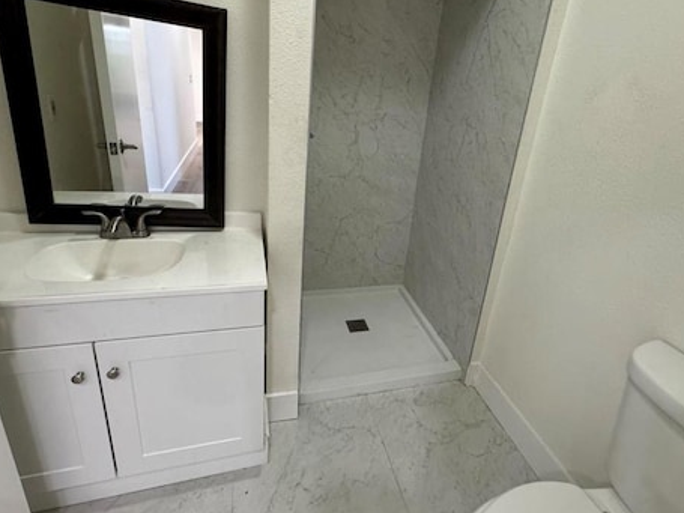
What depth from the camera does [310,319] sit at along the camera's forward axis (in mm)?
2288

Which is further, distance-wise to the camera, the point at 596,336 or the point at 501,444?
the point at 501,444

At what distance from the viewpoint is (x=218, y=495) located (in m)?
1.41

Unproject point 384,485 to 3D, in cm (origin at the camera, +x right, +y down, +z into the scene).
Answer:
(16, 80, 145)

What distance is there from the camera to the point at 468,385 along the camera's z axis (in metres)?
1.88

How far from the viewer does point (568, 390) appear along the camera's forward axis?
4.28ft

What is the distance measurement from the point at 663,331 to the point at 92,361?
4.93 ft

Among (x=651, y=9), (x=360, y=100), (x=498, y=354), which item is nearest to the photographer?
(x=651, y=9)

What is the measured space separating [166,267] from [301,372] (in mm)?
825

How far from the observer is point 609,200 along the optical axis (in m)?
1.08

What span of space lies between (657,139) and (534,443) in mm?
1156

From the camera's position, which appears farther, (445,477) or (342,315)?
(342,315)

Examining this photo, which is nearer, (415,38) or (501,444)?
(501,444)

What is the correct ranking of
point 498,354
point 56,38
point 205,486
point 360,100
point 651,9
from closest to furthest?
point 651,9 < point 56,38 < point 205,486 < point 498,354 < point 360,100

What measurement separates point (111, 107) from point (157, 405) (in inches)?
36.5

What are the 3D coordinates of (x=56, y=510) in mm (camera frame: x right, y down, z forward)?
(-859, 767, 1363)

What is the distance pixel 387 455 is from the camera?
1559 mm

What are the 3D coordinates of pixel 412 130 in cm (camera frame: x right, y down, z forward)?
(41, -73, 216)

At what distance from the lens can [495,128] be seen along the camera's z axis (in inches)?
59.2

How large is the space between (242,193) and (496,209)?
3.25ft

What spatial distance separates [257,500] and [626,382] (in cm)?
120

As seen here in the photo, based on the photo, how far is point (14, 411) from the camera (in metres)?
1.15

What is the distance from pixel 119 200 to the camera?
1.39 metres
